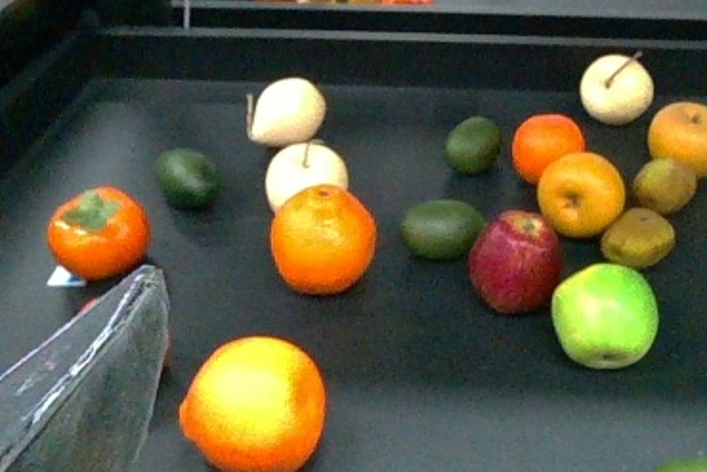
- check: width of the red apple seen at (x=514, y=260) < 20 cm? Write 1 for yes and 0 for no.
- 1
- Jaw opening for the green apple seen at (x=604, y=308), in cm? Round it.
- ~8 cm
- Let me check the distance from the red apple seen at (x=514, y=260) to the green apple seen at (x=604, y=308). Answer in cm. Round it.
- ~9 cm
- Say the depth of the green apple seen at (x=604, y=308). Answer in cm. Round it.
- ~59 cm
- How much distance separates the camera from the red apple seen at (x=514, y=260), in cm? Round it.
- ~65 cm
